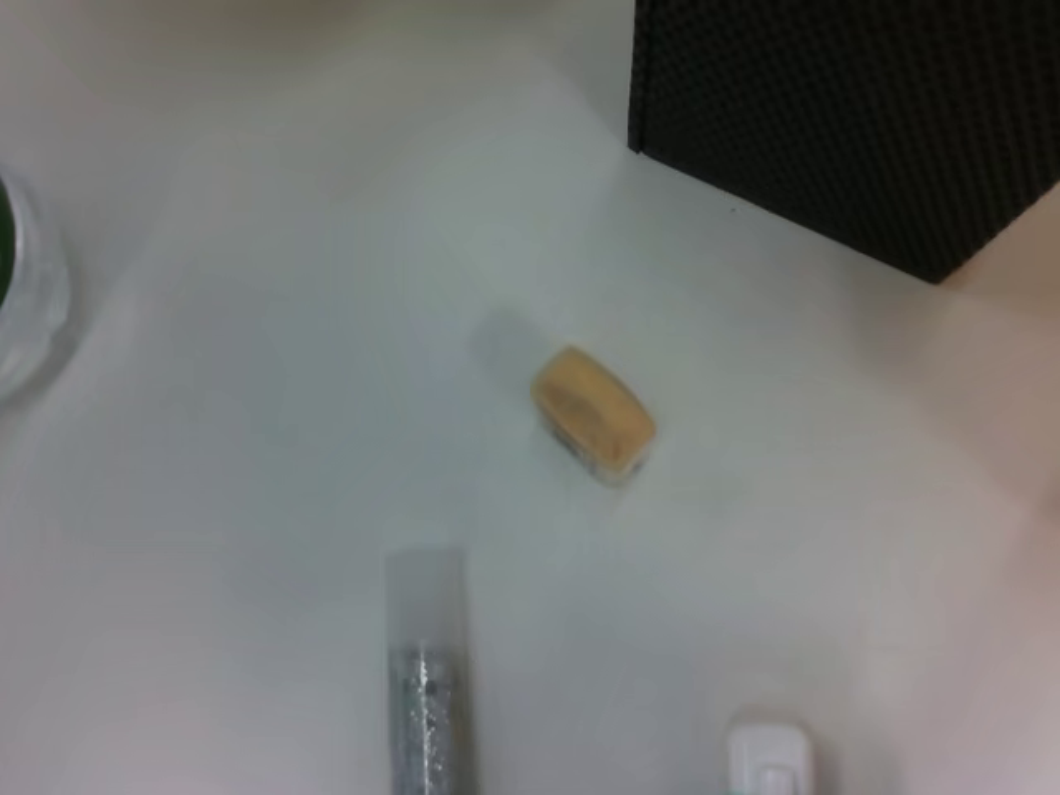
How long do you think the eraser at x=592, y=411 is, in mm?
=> 24 mm.
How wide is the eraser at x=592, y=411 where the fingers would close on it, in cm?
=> 1.5 cm.
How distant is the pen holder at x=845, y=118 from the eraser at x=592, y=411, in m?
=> 0.063 m.
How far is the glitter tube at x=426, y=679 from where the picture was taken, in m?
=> 0.190 m.
